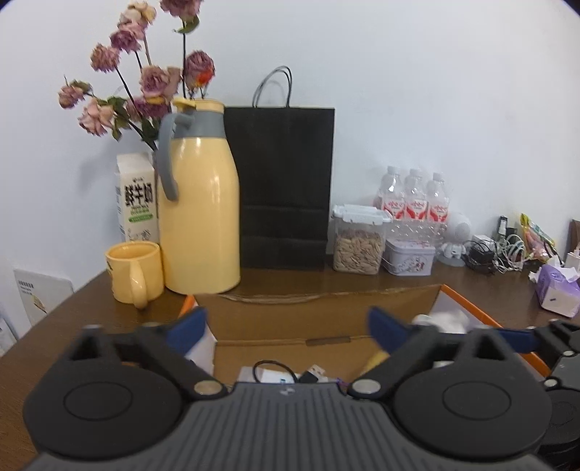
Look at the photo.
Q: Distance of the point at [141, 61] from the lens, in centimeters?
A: 52.0 centimeters.
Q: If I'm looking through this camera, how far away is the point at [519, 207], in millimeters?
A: 624 millimeters.
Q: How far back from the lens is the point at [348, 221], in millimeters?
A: 506 millimeters.
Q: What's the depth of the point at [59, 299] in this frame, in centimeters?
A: 72.0 centimeters.
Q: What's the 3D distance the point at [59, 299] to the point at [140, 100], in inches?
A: 32.6 inches.
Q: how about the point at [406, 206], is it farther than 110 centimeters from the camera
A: Nope.
